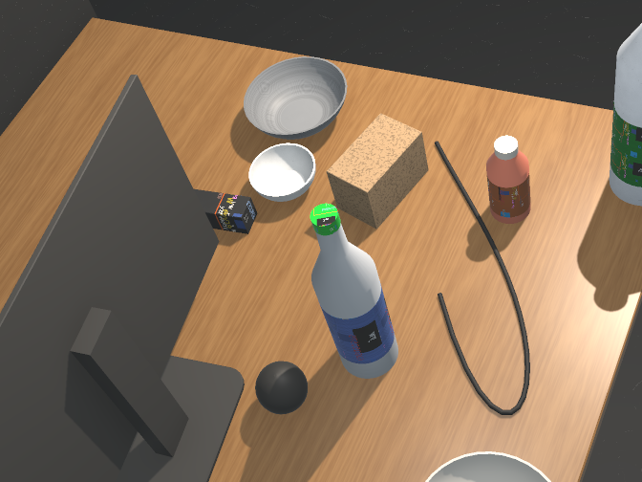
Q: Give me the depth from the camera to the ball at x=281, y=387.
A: The camera is 1.17 meters from the ball at x=281, y=387.
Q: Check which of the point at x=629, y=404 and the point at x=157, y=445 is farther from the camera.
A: It would be the point at x=629, y=404.
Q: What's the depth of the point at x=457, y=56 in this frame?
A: Depth: 2.83 meters.
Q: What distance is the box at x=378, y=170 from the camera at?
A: I'd estimate 1.31 meters.
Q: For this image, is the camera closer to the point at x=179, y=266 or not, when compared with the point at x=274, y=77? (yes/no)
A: yes
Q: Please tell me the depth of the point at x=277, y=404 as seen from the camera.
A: Depth: 1.17 meters.
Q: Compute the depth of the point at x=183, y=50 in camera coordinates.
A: Around 1.67 meters.
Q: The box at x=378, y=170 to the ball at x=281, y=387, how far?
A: Around 0.33 meters, point to point.
